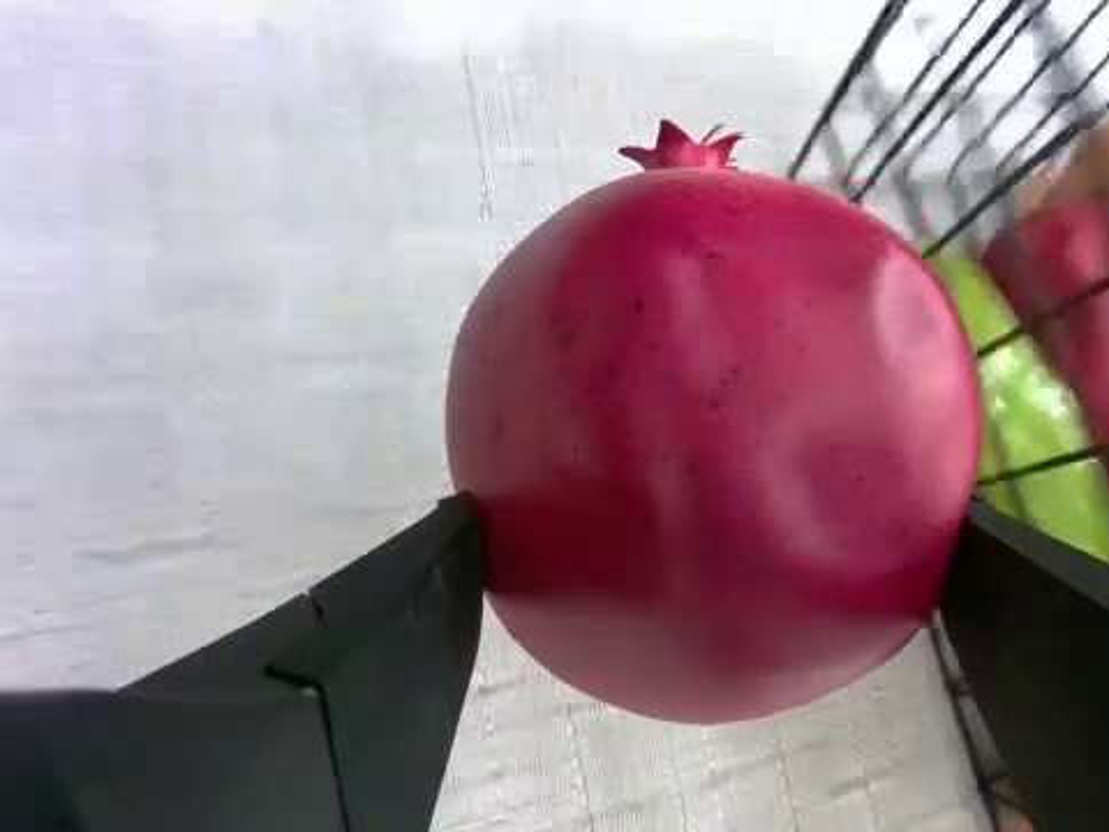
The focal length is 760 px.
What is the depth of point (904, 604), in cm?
9.0
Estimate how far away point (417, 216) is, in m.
0.207
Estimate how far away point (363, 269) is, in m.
0.198
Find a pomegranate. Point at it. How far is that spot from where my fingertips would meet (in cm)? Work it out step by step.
Where the fingertips would meet: pixel (732, 543), depth ≈ 10.9 cm
Pomegranate: pixel (710, 451), depth ≈ 8.1 cm
Forward = object depth − fingertip depth = 8.1 − 10.9 = -2.8 cm
Right of the fingertips ≈ -0.5 cm
Down from the fingertips ≈ -1.5 cm
Distance = √(forward² + right² + down²) = √((-2.8)² + (-0.5)² + (-1.5)²) = 3.2 cm
